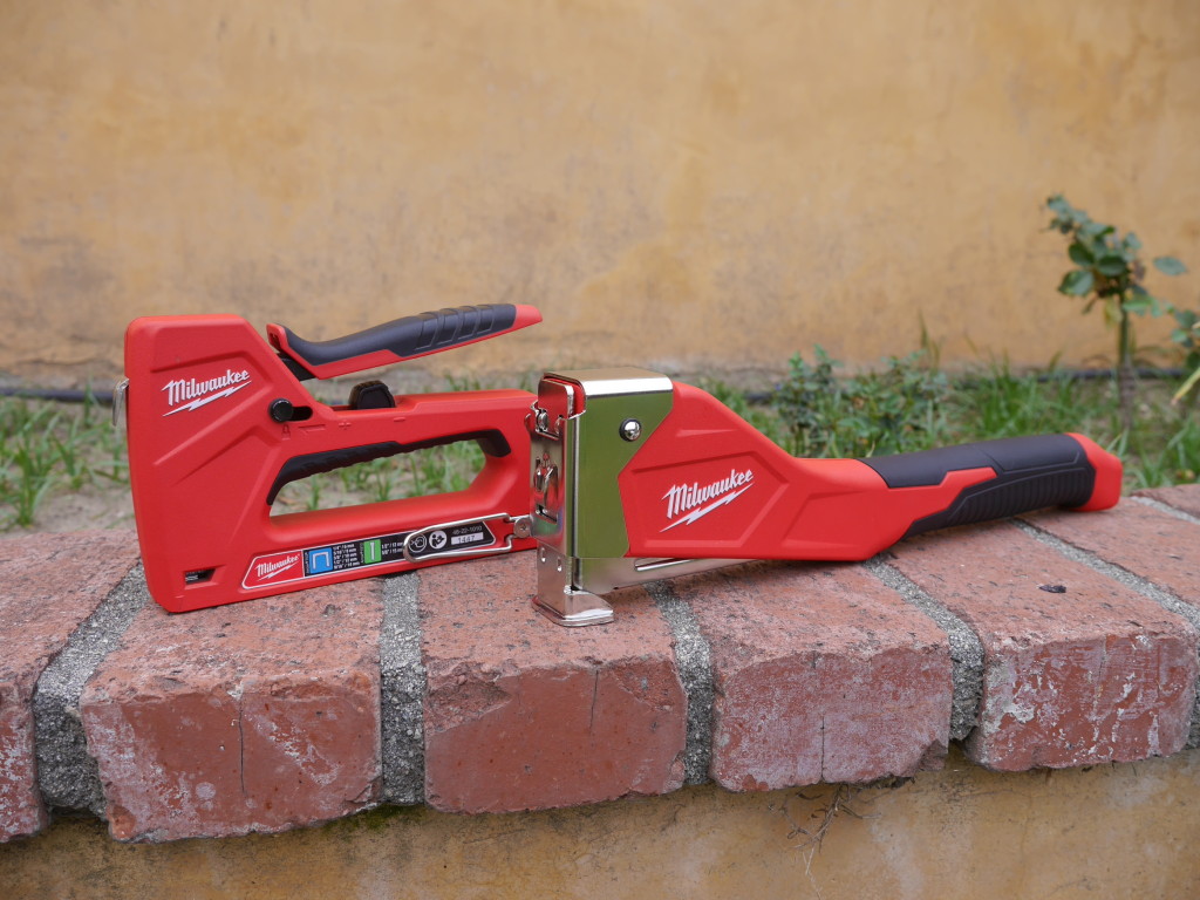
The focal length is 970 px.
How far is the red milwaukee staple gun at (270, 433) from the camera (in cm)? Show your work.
Edges: (128, 457), (529, 457)
Physical size ≈ 18.4 cm
Size in the image = 529 - 128 = 401 px
Distance = focal length · physical size / size in the image = 970 · 18.4 / 401 = 44.5 cm
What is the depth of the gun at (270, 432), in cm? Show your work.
Edges: (127, 456), (530, 456)
Physical size ≈ 18.5 cm
Size in the image = 530 - 127 = 403 px
Distance = focal length · physical size / size in the image = 970 · 18.5 / 403 = 44.5 cm
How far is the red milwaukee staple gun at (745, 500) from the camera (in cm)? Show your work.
Edges: (532, 500), (1119, 500)
Physical size ≈ 28.9 cm
Size in the image = 1119 - 532 = 587 px
Distance = focal length · physical size / size in the image = 970 · 28.9 / 587 = 47.8 cm
